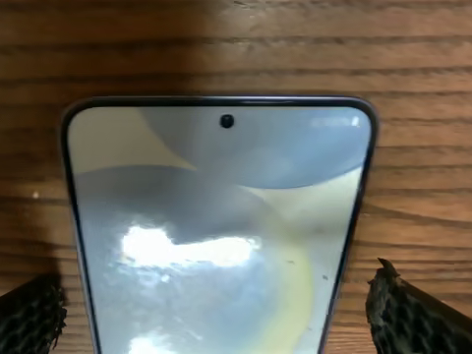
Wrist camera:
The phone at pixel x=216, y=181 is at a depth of 87 mm.
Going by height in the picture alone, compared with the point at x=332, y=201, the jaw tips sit lower.
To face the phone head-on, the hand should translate 5 mm to the right and 33 mm up.
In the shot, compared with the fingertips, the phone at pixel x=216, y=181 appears higher.
